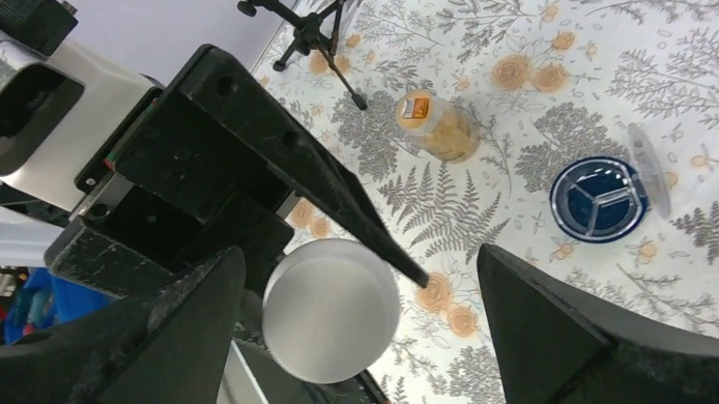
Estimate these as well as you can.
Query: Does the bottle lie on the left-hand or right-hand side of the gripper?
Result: Right, I think.
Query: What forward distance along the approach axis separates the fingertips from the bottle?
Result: 9.1 in.
